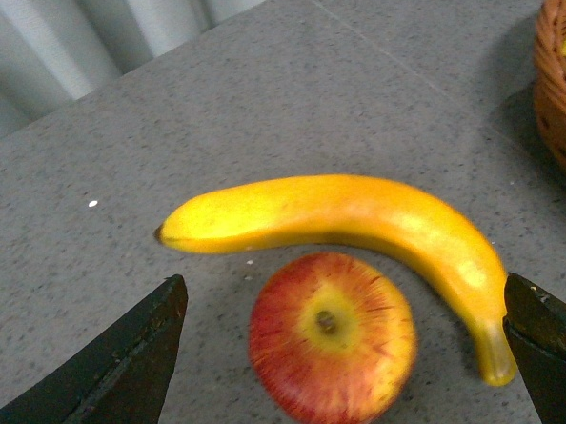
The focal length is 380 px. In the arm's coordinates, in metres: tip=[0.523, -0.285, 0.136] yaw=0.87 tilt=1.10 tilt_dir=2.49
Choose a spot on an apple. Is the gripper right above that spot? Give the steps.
Apple: at (331, 337)
Spot straight below the gripper: (337, 325)
Error right in the picture ≈ -0.002 m
Error up in the picture ≈ -0.004 m
Picture right, in the arm's axes = (cos(yaw), sin(yaw)) = (cos(0.87), sin(0.87)) = (0.645, 0.764)
Picture up, in the arm's axes = (-sin(yaw), cos(yaw)) = (-0.764, 0.645)
Move = error right × picture right + error up × picture up = -0.002 × (0.645, 0.764) + (-0.004) × (-0.764, 0.645) = (0.002, -0.004) m
Target = tip + move = (0.523, -0.285) + (0.002, -0.004) = (0.525, -0.289) m
Length of the move = √(0.002² + (-0.004)²) = 0.004 m
Lined up (within 0.02 m)? 0.004 < 0.02, so yes
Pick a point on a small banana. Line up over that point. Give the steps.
Small banana: at (353, 217)
Spot straight below the gripper: (337, 325)
Error right in the picture ≈ 0.010 m
Error up in the picture ≈ 0.059 m
Picture right, in the arm's axes = (cos(yaw), sin(yaw)) = (cos(0.87), sin(0.87)) = (0.645, 0.764)
Picture up, in the arm's axes = (-sin(yaw), cos(yaw)) = (-0.764, 0.645)
Move = error right × picture right + error up × picture up = 0.010 × (0.645, 0.764) + 0.059 × (-0.764, 0.645) = (-0.039, 0.046) m
Target = tip + move = (0.523, -0.285) + (-0.039, 0.046) = (0.484, -0.239) m
Length of the move = √((-0.039)² + 0.046²) = 0.060 m
Lined up before the move (within 0.02 m)? 0.060 ≥ 0.02, so no
